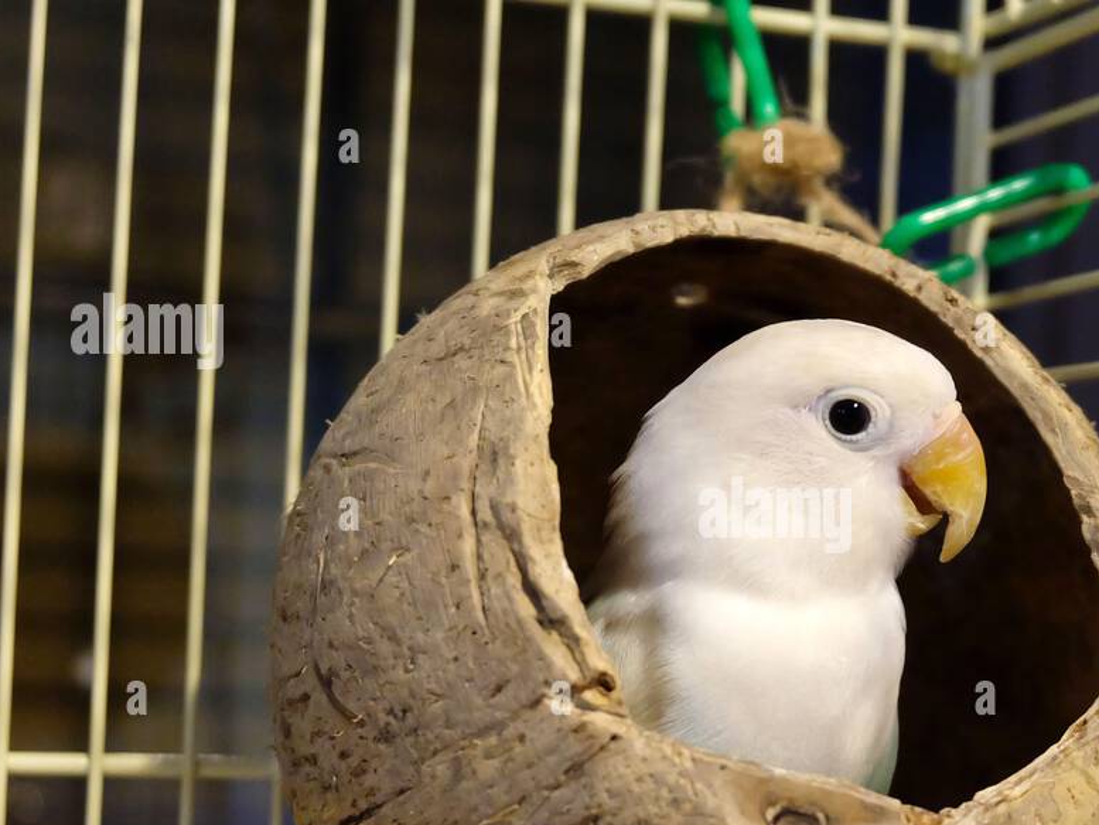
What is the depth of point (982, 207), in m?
0.337
